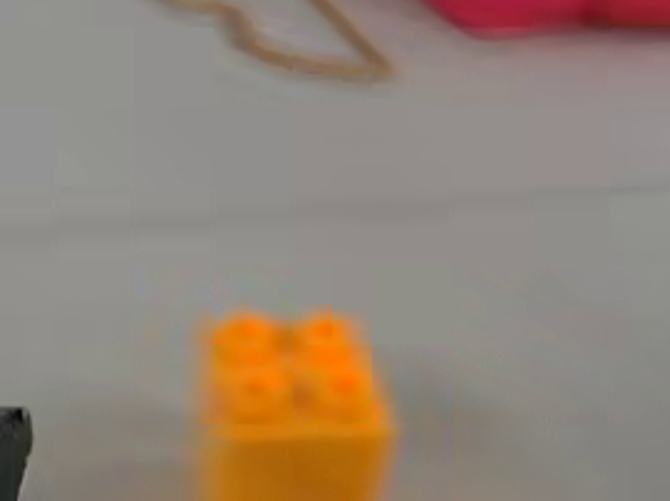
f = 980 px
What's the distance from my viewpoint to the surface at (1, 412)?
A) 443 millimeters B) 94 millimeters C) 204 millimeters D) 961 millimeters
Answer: B
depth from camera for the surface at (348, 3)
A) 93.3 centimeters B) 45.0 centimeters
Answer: B
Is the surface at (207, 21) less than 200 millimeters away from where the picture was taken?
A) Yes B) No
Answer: B
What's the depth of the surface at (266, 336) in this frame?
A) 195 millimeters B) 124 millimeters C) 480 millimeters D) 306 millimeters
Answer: A
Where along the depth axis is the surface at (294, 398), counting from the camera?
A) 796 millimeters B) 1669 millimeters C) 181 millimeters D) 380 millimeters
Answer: C
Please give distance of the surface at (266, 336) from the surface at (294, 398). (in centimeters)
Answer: 1.8 centimeters
